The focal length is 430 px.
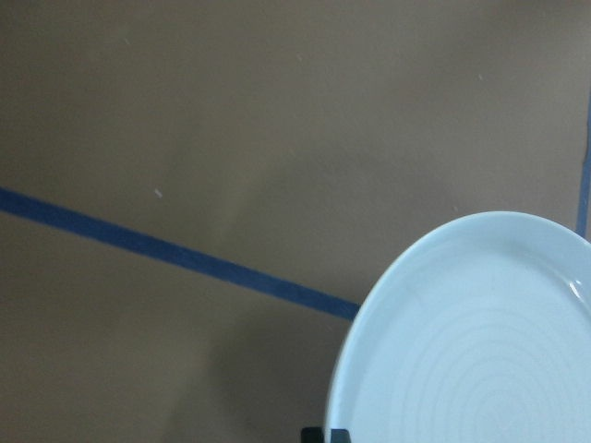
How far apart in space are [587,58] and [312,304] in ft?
1.01

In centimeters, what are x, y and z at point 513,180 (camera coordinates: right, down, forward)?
(14.8, -3.0, 29.2)

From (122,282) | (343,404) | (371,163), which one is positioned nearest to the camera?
(343,404)

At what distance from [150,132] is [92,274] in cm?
7.2

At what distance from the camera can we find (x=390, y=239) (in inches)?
9.84

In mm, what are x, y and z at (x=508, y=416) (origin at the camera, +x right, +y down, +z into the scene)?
(97, 88, 196)

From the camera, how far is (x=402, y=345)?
0.18m

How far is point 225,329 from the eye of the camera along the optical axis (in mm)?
208

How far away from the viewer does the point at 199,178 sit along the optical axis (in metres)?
0.21

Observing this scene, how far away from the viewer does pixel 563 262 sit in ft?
0.67

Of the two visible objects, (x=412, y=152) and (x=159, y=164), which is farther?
(x=412, y=152)

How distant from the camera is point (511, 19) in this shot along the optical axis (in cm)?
31.7

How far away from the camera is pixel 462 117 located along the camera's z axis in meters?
0.28

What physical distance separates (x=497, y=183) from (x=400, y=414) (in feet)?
0.58

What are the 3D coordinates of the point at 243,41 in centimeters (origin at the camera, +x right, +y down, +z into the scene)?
(-2.9, -10.0, 23.5)

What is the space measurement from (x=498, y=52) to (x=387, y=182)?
143 millimetres

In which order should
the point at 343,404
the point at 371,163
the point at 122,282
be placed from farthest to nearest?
1. the point at 371,163
2. the point at 122,282
3. the point at 343,404

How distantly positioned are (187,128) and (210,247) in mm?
61

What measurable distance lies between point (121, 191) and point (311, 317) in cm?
11.3

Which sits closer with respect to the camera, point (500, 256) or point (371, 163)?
point (500, 256)

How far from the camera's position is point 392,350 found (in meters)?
0.18

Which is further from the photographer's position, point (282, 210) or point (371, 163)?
point (371, 163)

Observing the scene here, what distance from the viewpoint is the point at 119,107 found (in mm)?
206
